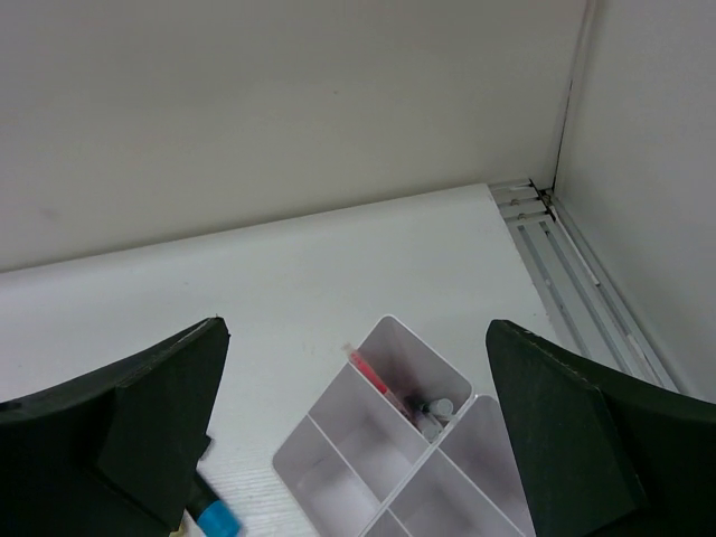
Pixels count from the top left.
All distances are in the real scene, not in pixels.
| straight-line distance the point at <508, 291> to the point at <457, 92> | 24.8 cm |
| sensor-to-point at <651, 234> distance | 45.5 cm |
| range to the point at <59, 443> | 6.9 cm |
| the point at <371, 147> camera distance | 57.9 cm |
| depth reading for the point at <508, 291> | 51.0 cm |
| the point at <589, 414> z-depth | 8.2 cm |
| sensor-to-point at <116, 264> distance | 64.6 cm |
